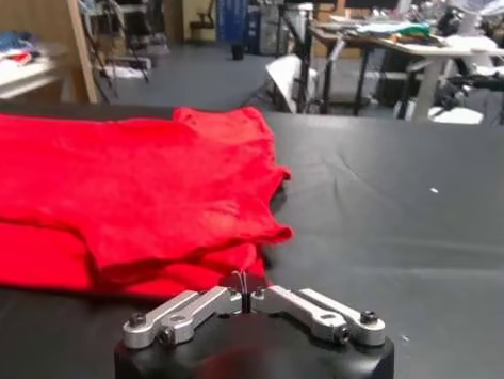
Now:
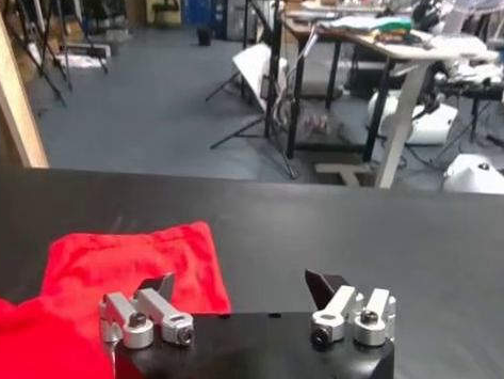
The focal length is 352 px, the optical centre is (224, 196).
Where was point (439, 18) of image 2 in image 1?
[460, 25]
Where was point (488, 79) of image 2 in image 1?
[497, 72]
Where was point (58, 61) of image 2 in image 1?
[104, 72]
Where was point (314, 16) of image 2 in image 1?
[343, 26]
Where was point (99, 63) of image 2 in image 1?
[141, 74]
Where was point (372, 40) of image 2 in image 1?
[392, 41]
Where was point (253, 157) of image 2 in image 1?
hidden
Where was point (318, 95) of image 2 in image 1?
[346, 103]
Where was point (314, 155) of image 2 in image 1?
hidden
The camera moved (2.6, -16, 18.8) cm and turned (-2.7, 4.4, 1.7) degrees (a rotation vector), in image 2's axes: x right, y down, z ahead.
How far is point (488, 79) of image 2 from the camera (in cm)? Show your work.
Same point in image 1: (497, 72)
Lens distortion: small
Corrected for the turn = (497, 72) rotated by (2.7, -4.4, -1.7) degrees = (457, 53)
Disparity in x = 457 - 488 = -31 px
Pixels from centre = 457 - 224 = 233 px
Depth = (focal length * move right - pixels from centre * move ahead) / disparity = (352 * 2.6 - 233 * 18.8) / (-31) = (915.2 - 4380.4) / (-31) = -3465.2 / (-31) = 111.8 cm
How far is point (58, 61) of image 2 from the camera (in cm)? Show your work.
Same point in image 1: (104, 72)
Lens distortion: small
Corrected for the turn = (104, 72) rotated by (2.7, -4.4, -1.7) degrees = (66, 53)
Disparity in x = 66 - 58 = 8 px, too small to triangulate
Estimated depth: about 378.8 cm
